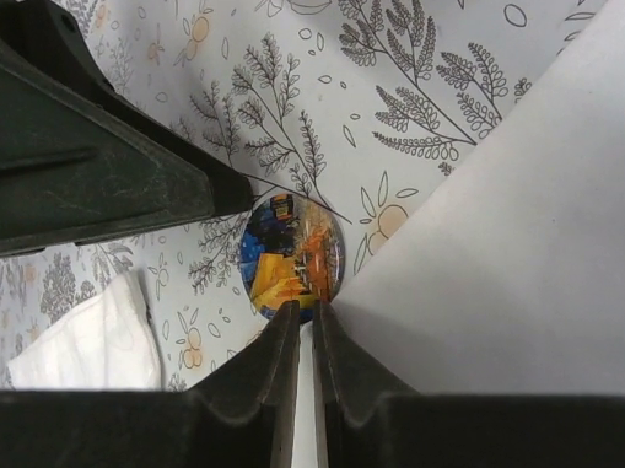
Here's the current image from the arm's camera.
Question: Please determine whether the spot at pixel [526, 224] is closer to the camera than the spot at pixel [306, 448]. Write 1 for yes and 0 for no.
Answer: 1

Question: Give me the depth of the spot at pixel [357, 148]. Reply in plain English.
Answer: Looking through the camera, the spot at pixel [357, 148] is about 15.2 cm away.

Question: Which is closer: the spot at pixel [233, 120], the spot at pixel [458, 351]? Reply in plain English.
Answer: Comparing the spot at pixel [233, 120] and the spot at pixel [458, 351], the smaller distance from the camera belongs to the spot at pixel [458, 351].

Question: Length of the straight line joining the spot at pixel [526, 301] and the spot at pixel [526, 224]? Reply in plain English.
Answer: As the crow flies, the spot at pixel [526, 301] to the spot at pixel [526, 224] is 1.8 cm.

Question: What is the depth value of the spot at pixel [545, 171]? Reply in plain English.
Answer: The spot at pixel [545, 171] has a depth from the camera of 11.1 cm.

Question: What's the 3D distance the spot at pixel [545, 171] to the spot at pixel [306, 448]? Reply in plain English.
Answer: The Euclidean distance from the spot at pixel [545, 171] to the spot at pixel [306, 448] measures 10.8 cm.

